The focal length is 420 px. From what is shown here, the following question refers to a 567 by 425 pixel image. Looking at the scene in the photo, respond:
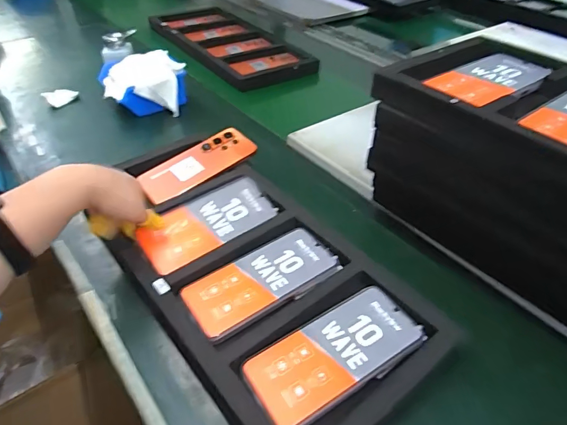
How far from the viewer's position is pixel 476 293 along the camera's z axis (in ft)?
1.570

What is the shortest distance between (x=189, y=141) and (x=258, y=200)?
0.185 meters

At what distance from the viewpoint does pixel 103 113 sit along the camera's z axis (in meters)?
0.792

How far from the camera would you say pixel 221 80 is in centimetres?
89.9

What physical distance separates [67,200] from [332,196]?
343 millimetres

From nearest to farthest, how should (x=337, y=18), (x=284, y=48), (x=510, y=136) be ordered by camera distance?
1. (x=510, y=136)
2. (x=284, y=48)
3. (x=337, y=18)

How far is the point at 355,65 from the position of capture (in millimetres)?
978

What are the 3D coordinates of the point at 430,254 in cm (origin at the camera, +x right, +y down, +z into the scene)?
(18.4, 5.2, 53.2)

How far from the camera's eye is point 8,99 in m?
0.831

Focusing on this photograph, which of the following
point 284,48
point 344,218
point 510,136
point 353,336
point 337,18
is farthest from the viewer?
point 337,18

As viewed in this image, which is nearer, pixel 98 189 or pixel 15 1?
pixel 98 189

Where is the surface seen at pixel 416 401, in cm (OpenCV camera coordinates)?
(12.4, 17.6, 39.8)

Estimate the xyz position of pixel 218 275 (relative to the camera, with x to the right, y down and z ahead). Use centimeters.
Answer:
(-7.4, 7.1, 48.1)

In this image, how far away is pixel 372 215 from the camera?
58.7 centimetres

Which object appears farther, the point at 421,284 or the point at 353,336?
the point at 421,284

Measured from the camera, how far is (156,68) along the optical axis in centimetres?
78.0

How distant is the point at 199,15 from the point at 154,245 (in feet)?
3.001

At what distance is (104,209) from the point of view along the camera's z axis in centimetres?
42.9

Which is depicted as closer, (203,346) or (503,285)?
(203,346)

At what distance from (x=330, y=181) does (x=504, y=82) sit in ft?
0.863

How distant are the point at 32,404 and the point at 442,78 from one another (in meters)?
0.705

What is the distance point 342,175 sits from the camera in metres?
0.638

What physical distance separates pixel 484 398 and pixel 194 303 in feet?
0.974
